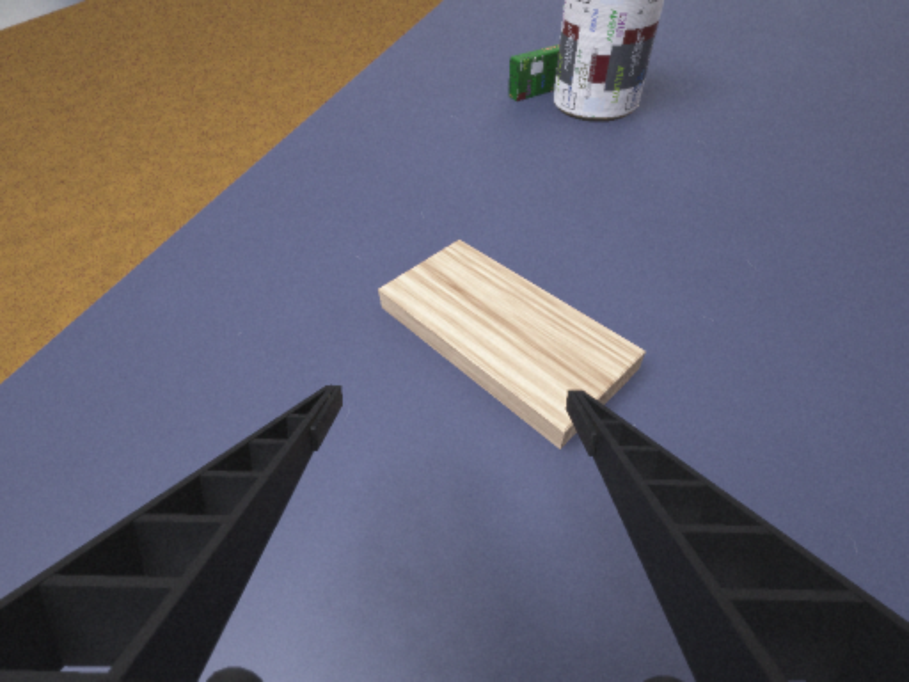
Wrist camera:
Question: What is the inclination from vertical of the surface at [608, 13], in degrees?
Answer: 0 degrees

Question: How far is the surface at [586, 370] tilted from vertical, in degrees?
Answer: 90 degrees

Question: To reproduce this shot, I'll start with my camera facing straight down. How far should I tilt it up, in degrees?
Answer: 42 degrees

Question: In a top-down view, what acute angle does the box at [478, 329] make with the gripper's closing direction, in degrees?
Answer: 45 degrees

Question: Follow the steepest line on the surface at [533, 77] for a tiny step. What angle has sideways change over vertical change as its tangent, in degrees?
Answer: 0 degrees

